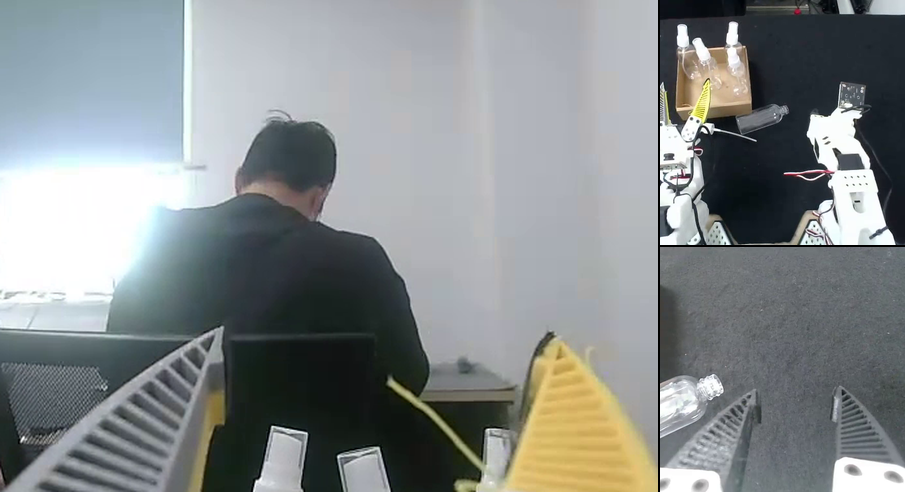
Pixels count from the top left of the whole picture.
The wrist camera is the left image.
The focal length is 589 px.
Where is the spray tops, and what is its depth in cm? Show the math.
Location: (279, 463)
Endpoints: (261, 475), (301, 481)
Apparent size = √((301 − 261)² + (481 − 475)²) = 40 px
Physical size ≈ 1.9 cm
Distance from the camera = focal length × physical size / apparent size = 589 × 1.9 / 40 = 28.0 cm
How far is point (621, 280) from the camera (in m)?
1.47
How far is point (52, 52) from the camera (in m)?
2.57
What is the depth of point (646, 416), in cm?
134.6
